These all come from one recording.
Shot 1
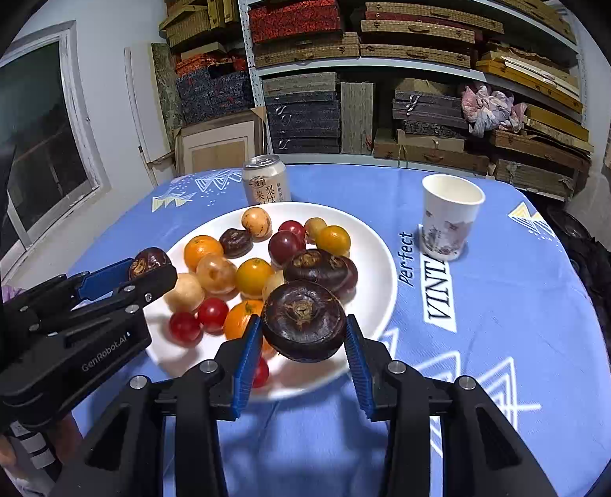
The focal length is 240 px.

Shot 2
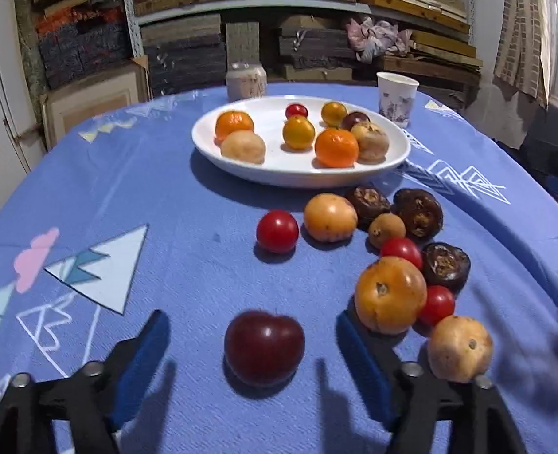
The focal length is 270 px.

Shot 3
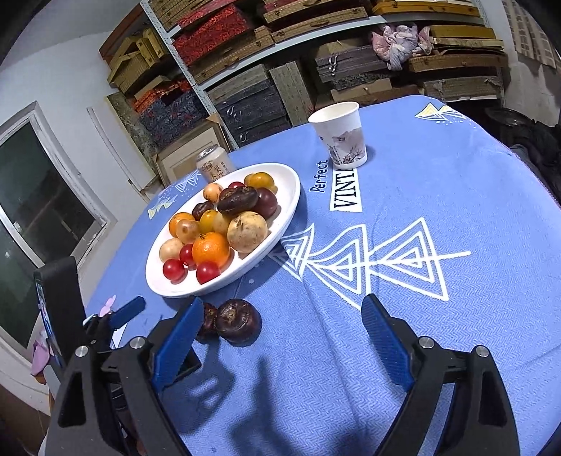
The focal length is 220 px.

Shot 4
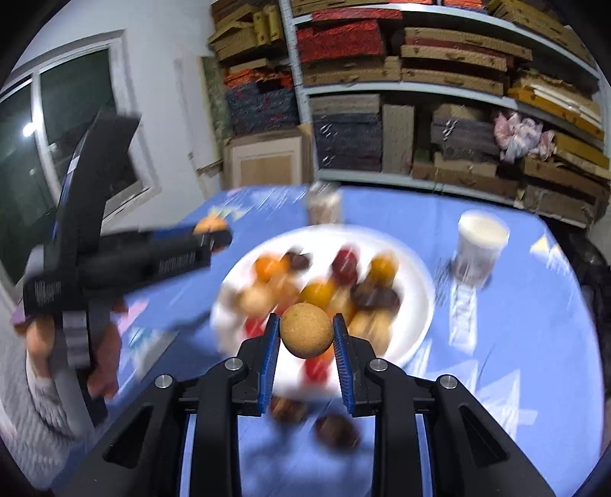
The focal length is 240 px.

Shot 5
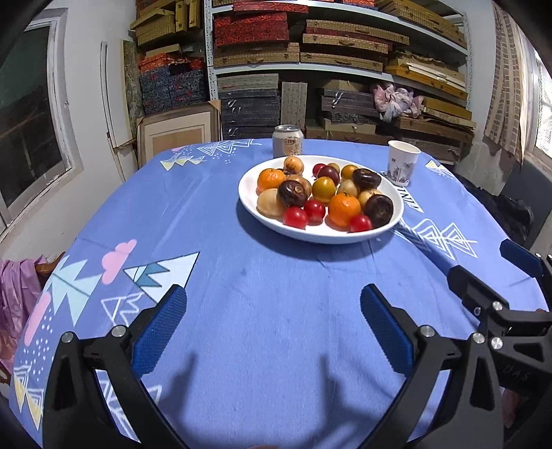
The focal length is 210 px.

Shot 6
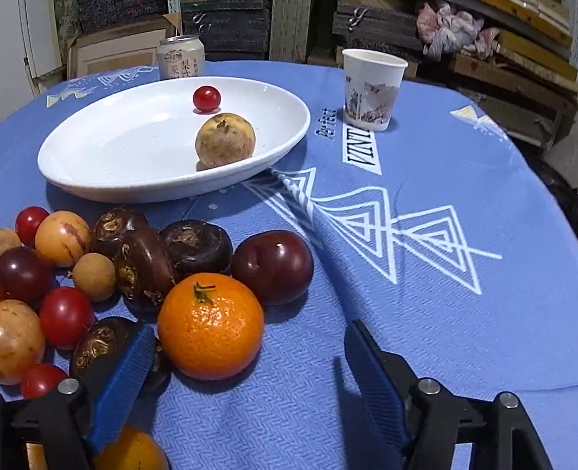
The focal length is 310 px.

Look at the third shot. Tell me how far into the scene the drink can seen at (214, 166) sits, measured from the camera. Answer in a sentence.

Measured from the camera, the drink can seen at (214, 166) is 39.1cm away.

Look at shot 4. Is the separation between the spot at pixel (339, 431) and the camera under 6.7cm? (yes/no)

No

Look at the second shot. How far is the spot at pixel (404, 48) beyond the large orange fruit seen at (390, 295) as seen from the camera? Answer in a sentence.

The distance from the camera to the spot at pixel (404, 48) exceeds that to the large orange fruit seen at (390, 295) by 94.4cm.

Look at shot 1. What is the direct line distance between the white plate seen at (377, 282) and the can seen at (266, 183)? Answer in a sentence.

The Euclidean distance from the white plate seen at (377, 282) to the can seen at (266, 183) measures 19.7cm.

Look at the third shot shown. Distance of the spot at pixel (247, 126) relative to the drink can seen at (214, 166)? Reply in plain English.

Straight-line distance, the drink can seen at (214, 166) to the spot at pixel (247, 126): 106.0cm.

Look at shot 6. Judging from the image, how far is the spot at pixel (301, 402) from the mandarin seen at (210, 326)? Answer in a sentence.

The segment joining the spot at pixel (301, 402) and the mandarin seen at (210, 326) has a length of 5.4cm.

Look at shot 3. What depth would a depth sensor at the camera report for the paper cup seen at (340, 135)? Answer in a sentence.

From the look of it, the paper cup seen at (340, 135) is 26.5cm from the camera.

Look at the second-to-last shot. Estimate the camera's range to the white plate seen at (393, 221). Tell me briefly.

The white plate seen at (393, 221) sits 23.6cm from the camera.

